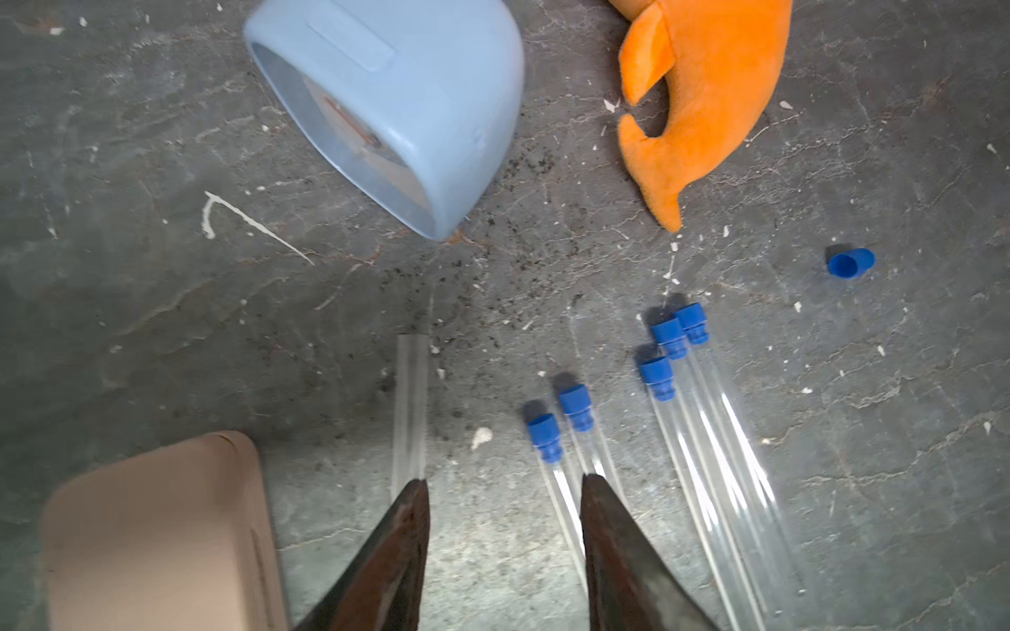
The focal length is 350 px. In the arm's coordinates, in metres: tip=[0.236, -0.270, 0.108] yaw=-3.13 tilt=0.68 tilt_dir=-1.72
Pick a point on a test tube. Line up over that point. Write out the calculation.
Test tube: pixel (576, 404)
Spot straight below the gripper: (482, 439)
Offset right in the picture ≈ 0.048 m
Offset up in the picture ≈ 0.018 m
Picture right, in the arm's axes = (cos(yaw), sin(yaw)) = (cos(-3.13), sin(-3.13)) = (-1.000, -0.012)
Picture up, in the arm's axes = (-sin(yaw), cos(yaw)) = (0.012, -1.000)
Move = offset right × picture right + offset up × picture up = 0.048 × (-1.000, -0.012) + 0.018 × (0.012, -1.000) = (-0.048, -0.019) m
New position = tip + move = (0.236, -0.270) + (-0.048, -0.019) = (0.188, -0.289) m
Length of the move = √((-0.048)² + (-0.019)²) = 0.052 m
Lined up to begin with (within 0.02 m)? 0.052 ≥ 0.02, so no
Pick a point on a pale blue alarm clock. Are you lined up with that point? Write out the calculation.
Pale blue alarm clock: pixel (394, 80)
Spot straight below the gripper: (482, 439)
Offset right in the picture ≈ -0.036 m
Offset up in the picture ≈ 0.118 m
Picture right, in the arm's axes = (cos(yaw), sin(yaw)) = (cos(-3.13), sin(-3.13)) = (-1.000, -0.012)
Picture up, in the arm's axes = (-sin(yaw), cos(yaw)) = (0.012, -1.000)
Move = offset right × picture right + offset up × picture up = -0.036 × (-1.000, -0.012) + 0.118 × (0.012, -1.000) = (0.037, -0.118) m
New position = tip + move = (0.236, -0.270) + (0.037, -0.118) = (0.273, -0.388) m
Length of the move = √(0.037² + (-0.118)²) = 0.124 m
Lined up (within 0.02 m)? 0.124 ≥ 0.02, so no
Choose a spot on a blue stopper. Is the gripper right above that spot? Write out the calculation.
Blue stopper: pixel (854, 261)
Spot straight below the gripper: (482, 439)
Offset right in the picture ≈ 0.233 m
Offset up in the picture ≈ 0.096 m
Picture right, in the arm's axes = (cos(yaw), sin(yaw)) = (cos(-3.13), sin(-3.13)) = (-1.000, -0.012)
Picture up, in the arm's axes = (-sin(yaw), cos(yaw)) = (0.012, -1.000)
Move = offset right × picture right + offset up × picture up = 0.233 × (-1.000, -0.012) + 0.096 × (0.012, -1.000) = (-0.232, -0.099) m
New position = tip + move = (0.236, -0.270) + (-0.232, -0.099) = (0.004, -0.369) m
Length of the move = √((-0.232)² + (-0.099)²) = 0.252 m
Lined up (within 0.02 m)? 0.252 ≥ 0.02, so no
